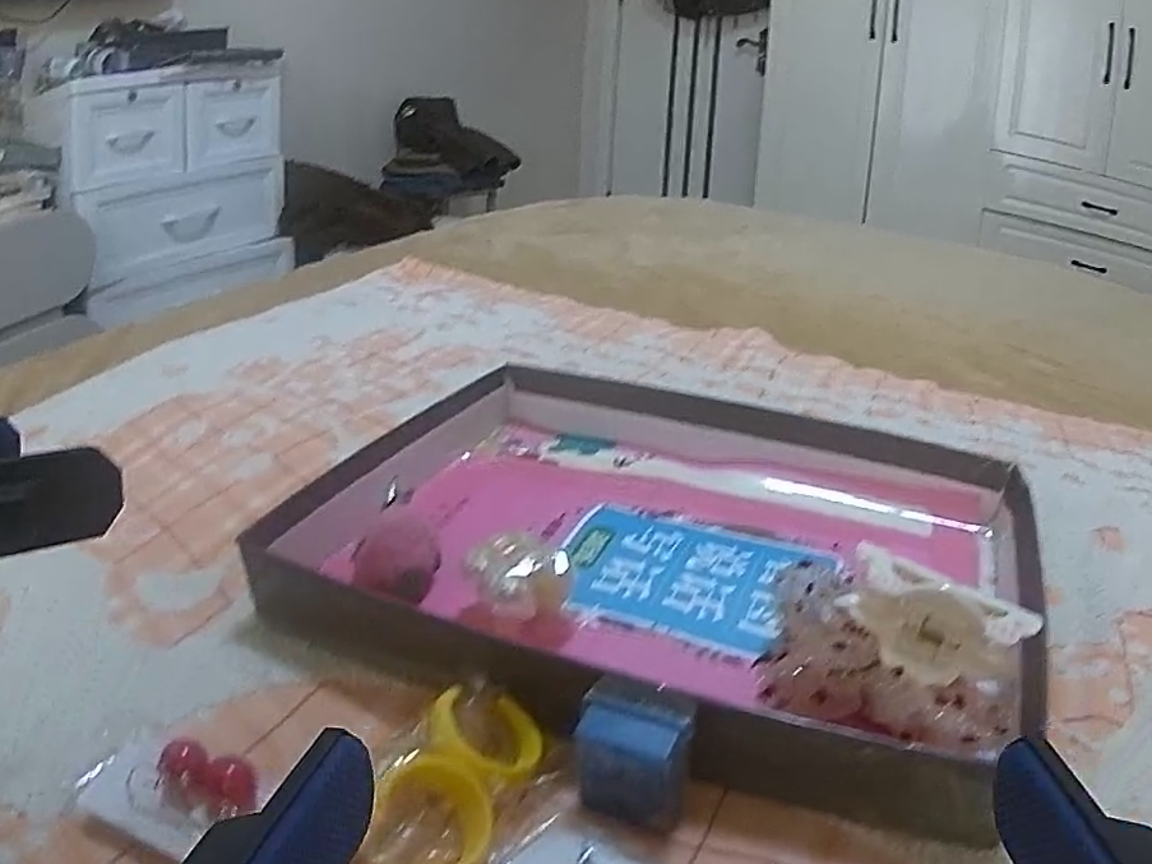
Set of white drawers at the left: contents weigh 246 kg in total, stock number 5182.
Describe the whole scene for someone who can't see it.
A shallow open box holding a pink printed sheet and several small items rests on a patterned cloth, with a few more small things lying in front of it. Behind it is a room with drawers, a pile of dark items and tall built-in cupboards. The tips of a gripper show at the edges of the view.
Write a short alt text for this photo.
An open tray of small items on a patterned cloth in a bedroom-like room, seen from a gripper's camera.
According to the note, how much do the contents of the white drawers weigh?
246 kg
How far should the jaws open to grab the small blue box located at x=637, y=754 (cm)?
3 centimeters
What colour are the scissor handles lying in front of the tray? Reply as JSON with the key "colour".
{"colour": "yellow"}
